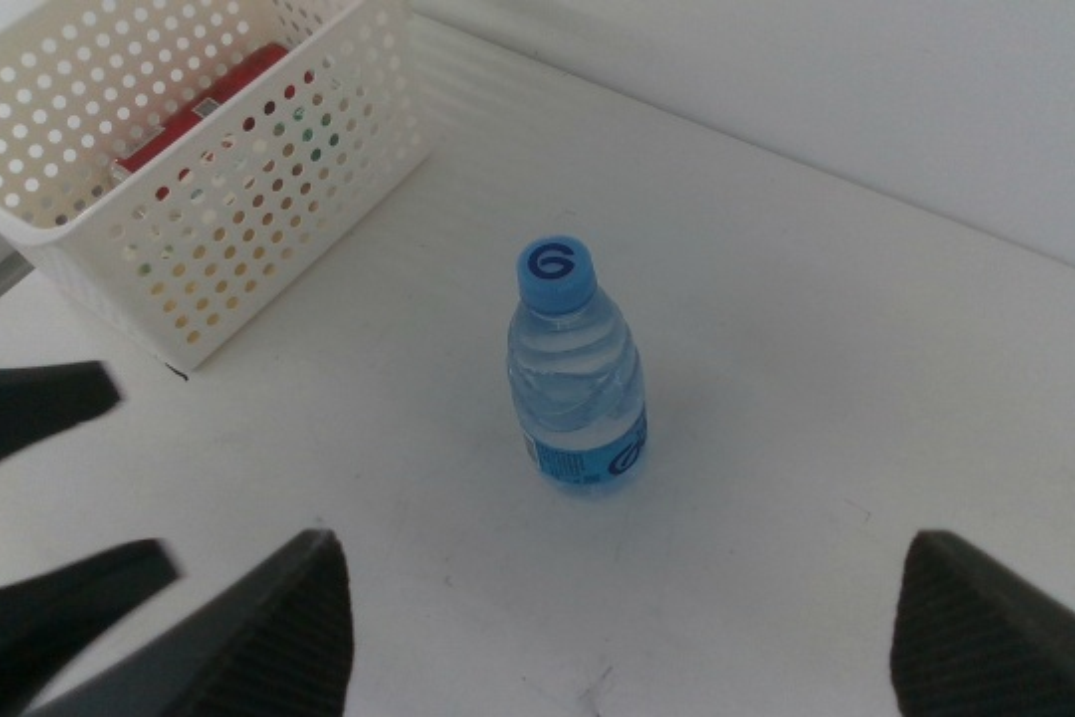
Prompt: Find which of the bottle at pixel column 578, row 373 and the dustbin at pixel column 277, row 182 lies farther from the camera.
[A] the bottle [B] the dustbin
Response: [B]

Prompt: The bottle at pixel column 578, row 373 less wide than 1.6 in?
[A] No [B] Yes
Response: [A]

